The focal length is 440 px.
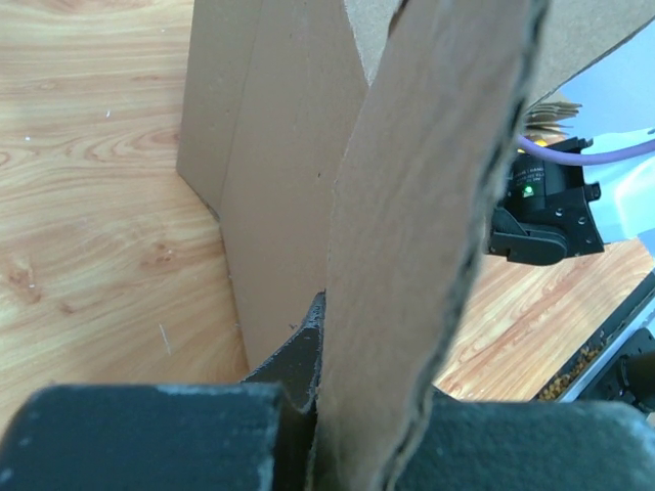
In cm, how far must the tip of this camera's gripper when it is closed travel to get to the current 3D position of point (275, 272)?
12.0

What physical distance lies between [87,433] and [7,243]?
0.332m

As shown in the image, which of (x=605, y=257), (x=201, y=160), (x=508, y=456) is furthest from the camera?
(x=605, y=257)

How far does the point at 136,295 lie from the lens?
32.1cm

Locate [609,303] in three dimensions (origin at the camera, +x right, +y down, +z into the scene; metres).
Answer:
(0.381, 0.078, 0.580)

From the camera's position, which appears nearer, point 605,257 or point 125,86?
point 125,86

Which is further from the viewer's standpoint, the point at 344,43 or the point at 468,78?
the point at 344,43

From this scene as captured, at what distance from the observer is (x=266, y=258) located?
27.6cm

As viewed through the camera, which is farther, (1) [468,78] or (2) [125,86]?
(2) [125,86]

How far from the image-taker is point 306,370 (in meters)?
0.083

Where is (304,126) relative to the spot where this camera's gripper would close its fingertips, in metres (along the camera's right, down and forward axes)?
(-0.014, -0.075, 0.059)

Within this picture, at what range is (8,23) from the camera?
1.222 ft

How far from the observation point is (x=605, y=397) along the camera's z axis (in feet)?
1.583

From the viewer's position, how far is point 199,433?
0.032 meters

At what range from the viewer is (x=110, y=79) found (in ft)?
1.284

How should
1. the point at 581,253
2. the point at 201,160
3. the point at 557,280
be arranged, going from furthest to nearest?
the point at 557,280, the point at 201,160, the point at 581,253

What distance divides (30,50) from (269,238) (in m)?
0.281

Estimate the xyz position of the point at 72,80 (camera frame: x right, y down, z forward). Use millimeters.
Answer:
(-213, -138, 374)

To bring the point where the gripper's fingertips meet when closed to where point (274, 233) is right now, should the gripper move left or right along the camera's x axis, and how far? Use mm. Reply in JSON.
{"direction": "left", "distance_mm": 34}

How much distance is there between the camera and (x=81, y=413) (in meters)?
0.033

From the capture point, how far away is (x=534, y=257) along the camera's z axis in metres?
0.311

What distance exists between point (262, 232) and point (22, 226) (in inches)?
6.82

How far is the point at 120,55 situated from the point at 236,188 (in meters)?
0.207

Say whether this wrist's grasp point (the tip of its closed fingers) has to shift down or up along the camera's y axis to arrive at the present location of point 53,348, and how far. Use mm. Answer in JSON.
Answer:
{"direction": "down", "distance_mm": 47}

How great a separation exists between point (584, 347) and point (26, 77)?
24.71 inches

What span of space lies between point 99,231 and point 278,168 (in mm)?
170

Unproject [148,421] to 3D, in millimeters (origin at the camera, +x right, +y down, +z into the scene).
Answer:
(-13, 13, 32)
